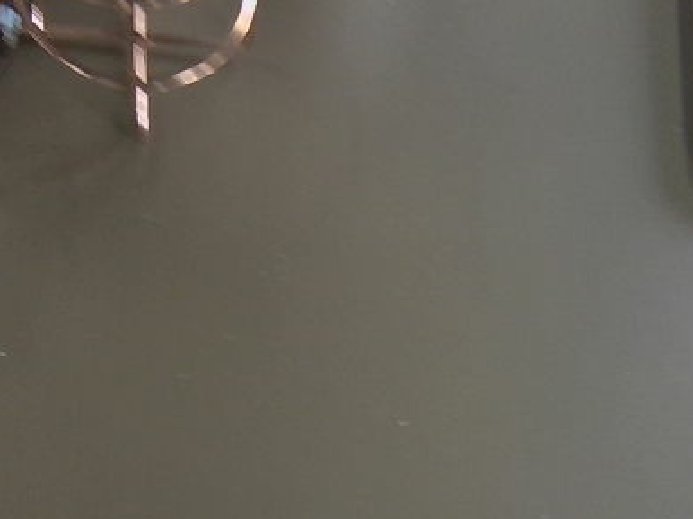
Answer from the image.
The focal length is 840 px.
From the camera, how far is point x=525, y=17 in meters? A rough figure will do. Answer: 0.41 meters.
From the camera, how far is point x=455, y=115 in meters? A rough figure will do. Answer: 0.39 meters.
From the camera, how far is point x=544, y=325 in meters? A rough figure will do. Answer: 0.38 meters.
From the camera, how far is point x=284, y=422 in meters? A rough figure will do. Answer: 0.35 meters.
From the camera, how far is point x=306, y=440 in meters? A rough figure will do. Answer: 0.35 meters.
From the camera, how far is point x=354, y=401 in meters? A rough figure will do. Answer: 0.35 meters.
what depth is point x=613, y=117 at
Use meters. A rough figure will do. Answer: 0.41 meters.
